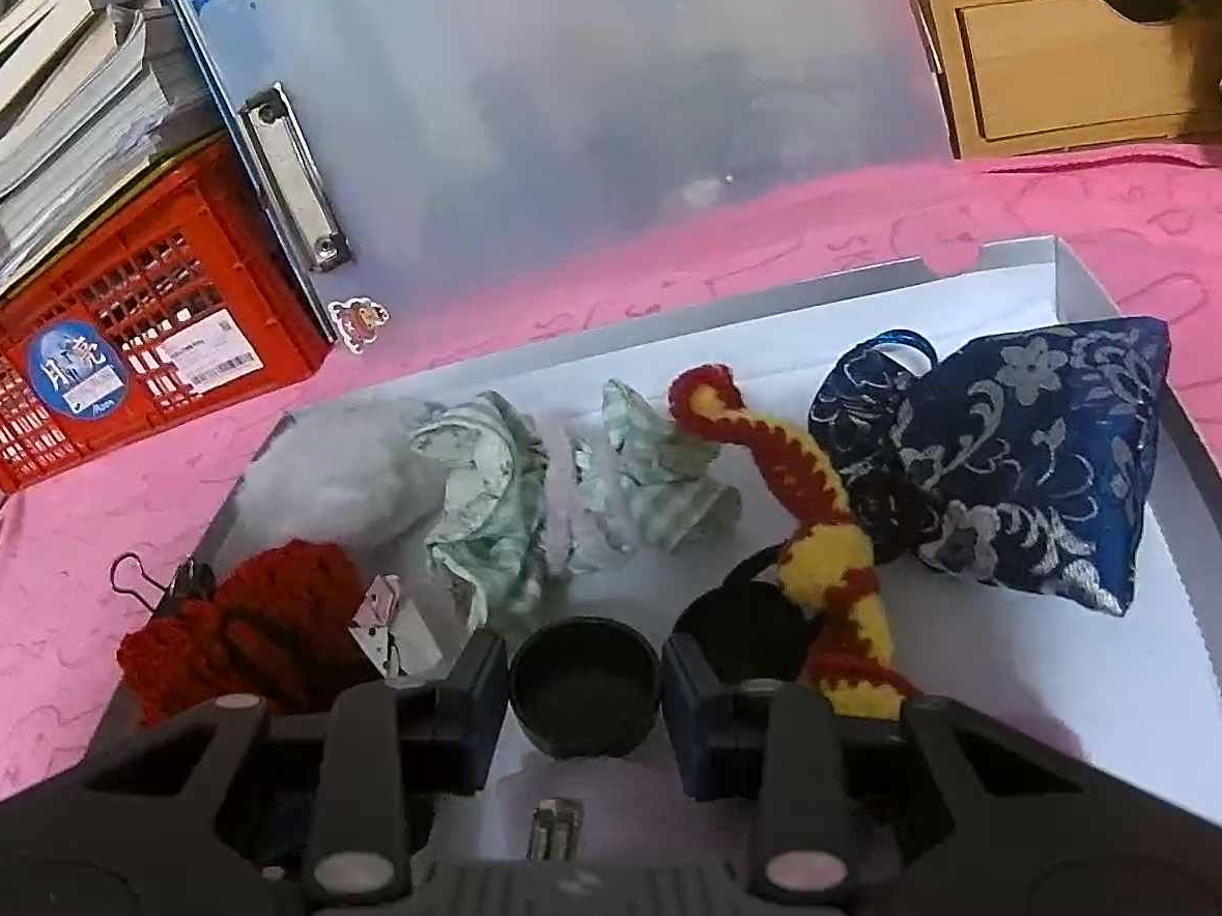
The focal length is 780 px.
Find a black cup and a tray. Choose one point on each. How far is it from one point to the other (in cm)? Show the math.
Black cup: at (586, 698), depth ≈ 14.3 cm
Tray: at (1204, 473), depth ≈ 12.9 cm
Offset in the image plane ≈ 14.2 cm
Depth offset = 14.3 - 12.9 = 1.4 cm
Total distance = √(offset in the image plane² + depth offset²) = √(14.2² + 1.4²) = 14.3 cm
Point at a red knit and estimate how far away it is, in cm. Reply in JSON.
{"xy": [249, 634], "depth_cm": 20.1}
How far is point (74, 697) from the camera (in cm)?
27.7
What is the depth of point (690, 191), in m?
0.351
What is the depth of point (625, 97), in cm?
33.2
